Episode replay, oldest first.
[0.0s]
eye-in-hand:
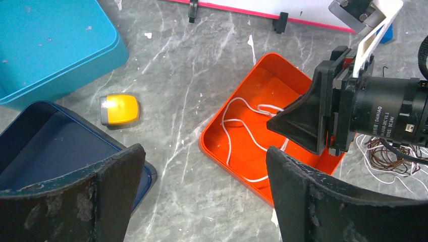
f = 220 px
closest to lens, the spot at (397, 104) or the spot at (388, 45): spot at (397, 104)
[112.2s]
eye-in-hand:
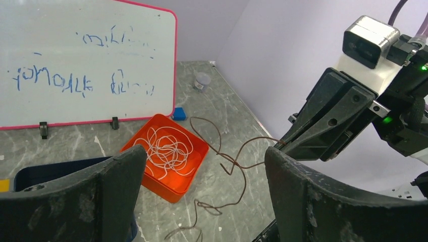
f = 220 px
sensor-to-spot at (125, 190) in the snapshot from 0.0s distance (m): 0.12
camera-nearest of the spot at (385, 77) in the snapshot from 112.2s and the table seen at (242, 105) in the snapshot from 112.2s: spot at (385, 77) in the snapshot from 112.2s
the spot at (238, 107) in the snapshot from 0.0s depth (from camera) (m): 0.36
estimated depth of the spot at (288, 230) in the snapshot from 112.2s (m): 0.10
